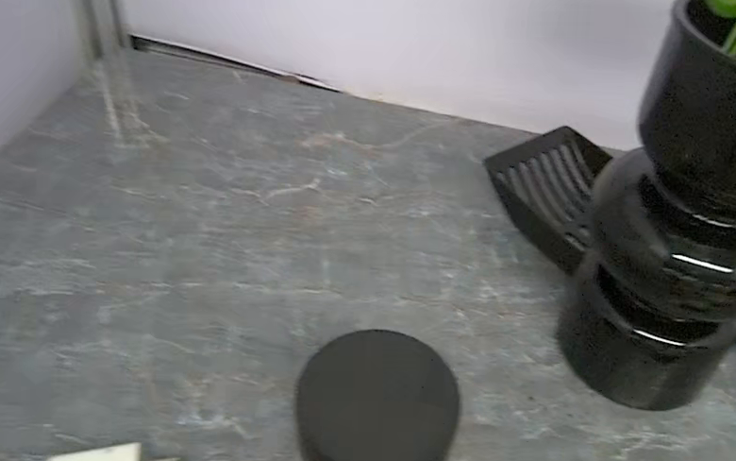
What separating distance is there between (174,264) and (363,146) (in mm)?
176

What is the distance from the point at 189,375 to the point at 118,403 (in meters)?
0.035

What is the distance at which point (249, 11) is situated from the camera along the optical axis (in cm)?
58.2

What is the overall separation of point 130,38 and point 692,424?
1.814ft

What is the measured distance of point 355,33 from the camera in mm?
568

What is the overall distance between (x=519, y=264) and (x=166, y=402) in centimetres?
22.9

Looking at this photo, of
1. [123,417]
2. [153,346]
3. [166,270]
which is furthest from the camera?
[166,270]

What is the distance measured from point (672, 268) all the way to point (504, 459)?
4.67 inches

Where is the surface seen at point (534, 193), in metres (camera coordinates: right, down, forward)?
(0.122, -0.024, 0.454)

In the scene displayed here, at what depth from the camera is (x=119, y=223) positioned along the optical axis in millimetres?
420

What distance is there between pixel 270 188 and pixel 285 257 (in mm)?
67

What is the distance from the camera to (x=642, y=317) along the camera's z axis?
309mm

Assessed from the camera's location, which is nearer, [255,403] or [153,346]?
[255,403]

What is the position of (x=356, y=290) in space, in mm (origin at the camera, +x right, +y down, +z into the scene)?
(-5, 36, 389)

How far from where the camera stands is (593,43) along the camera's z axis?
0.524 m

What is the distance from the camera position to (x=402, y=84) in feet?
1.910

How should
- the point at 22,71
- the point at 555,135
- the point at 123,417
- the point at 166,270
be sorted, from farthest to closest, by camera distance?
1. the point at 22,71
2. the point at 555,135
3. the point at 166,270
4. the point at 123,417

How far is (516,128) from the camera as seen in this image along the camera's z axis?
575 millimetres

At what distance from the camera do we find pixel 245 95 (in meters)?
0.544

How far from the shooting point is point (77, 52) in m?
0.579

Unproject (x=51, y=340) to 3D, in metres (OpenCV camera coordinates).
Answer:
(-0.166, 0.056, 0.348)

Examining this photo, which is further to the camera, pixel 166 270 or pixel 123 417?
pixel 166 270

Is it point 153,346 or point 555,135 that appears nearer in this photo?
point 153,346
